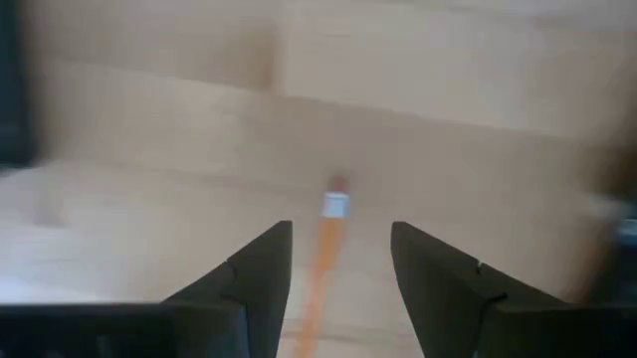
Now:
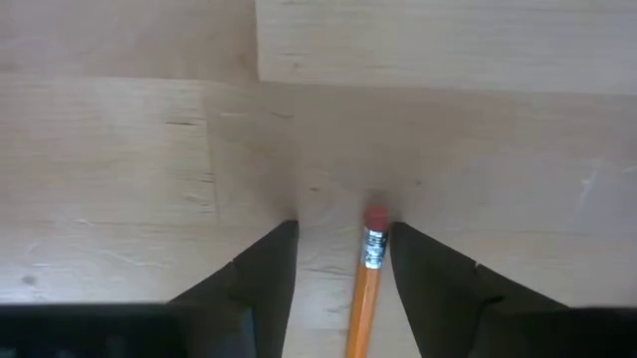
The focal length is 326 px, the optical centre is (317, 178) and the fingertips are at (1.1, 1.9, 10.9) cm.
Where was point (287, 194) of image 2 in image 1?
[276, 163]
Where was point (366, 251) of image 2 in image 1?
[328, 204]
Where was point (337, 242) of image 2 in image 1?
[306, 198]
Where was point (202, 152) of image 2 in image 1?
[232, 132]
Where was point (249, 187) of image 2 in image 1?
[254, 156]
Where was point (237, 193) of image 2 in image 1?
[246, 159]
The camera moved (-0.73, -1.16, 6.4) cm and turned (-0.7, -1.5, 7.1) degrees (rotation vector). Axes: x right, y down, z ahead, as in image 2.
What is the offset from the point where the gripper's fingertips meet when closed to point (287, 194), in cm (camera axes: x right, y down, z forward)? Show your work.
Match in image 1: (276, 163)
Lens distortion: small
With the camera's turn undone = (276, 163) rotated by (0.7, 1.5, -7.1) degrees = (283, 164)
Disparity in y = 164 - 194 = -30 px
Pixels from centre = 164 - 178 = -14 px
Depth = (focal length * move down - pixels from centre * move ahead) / disparity = (326 * (-1.16) - (-14) * 6.4) / (-30) = (-378.16 - (-89.6)) / (-30) = -288.56 / (-30) = 9.6 cm
Right of the camera = (x - centre x) * depth / focal length = (287 - 317) * 9.6 / 326 = -0.9 cm
Down from the camera = (y - centre y) * depth / focal length = (194 - 178) * 9.6 / 326 = 0.5 cm
Offset = (right, down, depth) - fingertips = (-0.9, 0.5, 9.6) - (1.1, 1.9, 10.9) = (-2.0, -1.4, -1.3) cm
Is that point where the fingertips would close? maybe
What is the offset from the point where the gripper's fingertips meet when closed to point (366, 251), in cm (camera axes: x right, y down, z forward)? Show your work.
Match in image 1: (328, 204)
Lens distortion: small
With the camera's turn undone = (328, 204) rotated by (0.7, 1.5, -7.1) degrees = (339, 198)
Disparity in y = 198 - 251 = -53 px
Pixels from centre = 198 - 178 = 20 px
Depth = (focal length * move down - pixels from centre * move ahead) / disparity = (326 * (-1.16) - 20 * 6.4) / (-53) = (-378.16 - 128) / (-53) = -506.16 / (-53) = 9.6 cm
Right of the camera = (x - centre x) * depth / focal length = (366 - 317) * 9.6 / 326 = 1.4 cm
Down from the camera = (y - centre y) * depth / focal length = (251 - 178) * 9.6 / 326 = 2.1 cm
Offset = (right, down, depth) - fingertips = (1.4, 2.1, 9.6) - (1.1, 1.9, 10.9) = (0.3, 0.2, -1.3) cm
Is that point where the fingertips would close? yes
